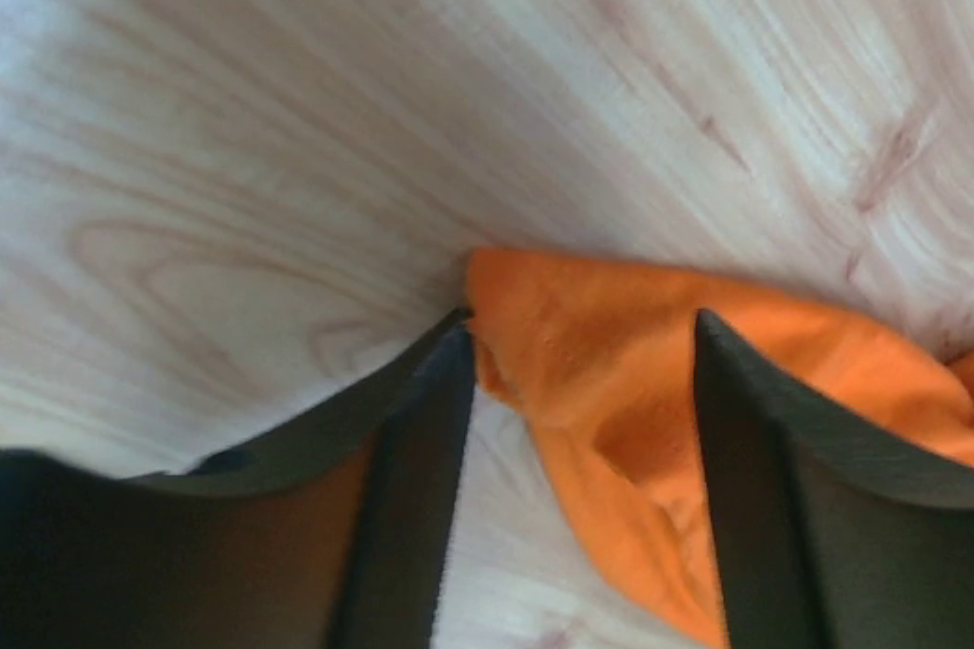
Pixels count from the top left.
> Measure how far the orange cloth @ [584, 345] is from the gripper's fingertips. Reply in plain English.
Straight-line range from the fingertips to the orange cloth @ [584, 345]: 3 millimetres.
